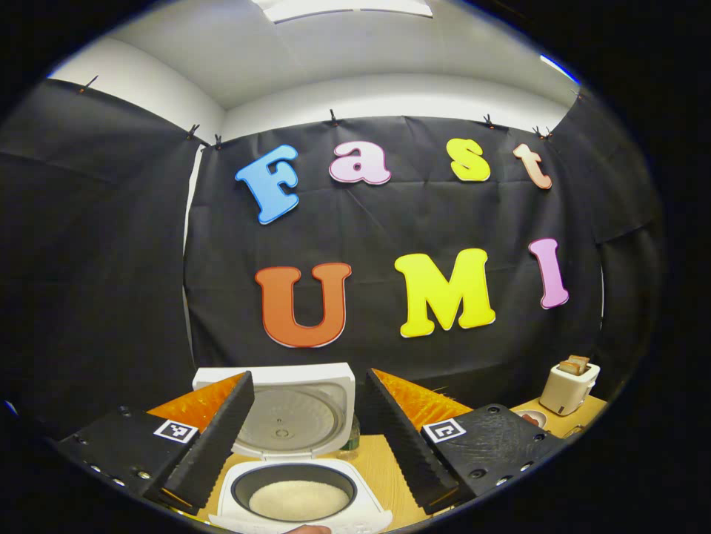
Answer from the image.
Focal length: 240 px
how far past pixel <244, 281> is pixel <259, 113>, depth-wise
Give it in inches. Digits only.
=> 18.5
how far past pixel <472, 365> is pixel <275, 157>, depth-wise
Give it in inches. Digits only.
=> 6.6
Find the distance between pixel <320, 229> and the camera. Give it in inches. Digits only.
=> 30.4
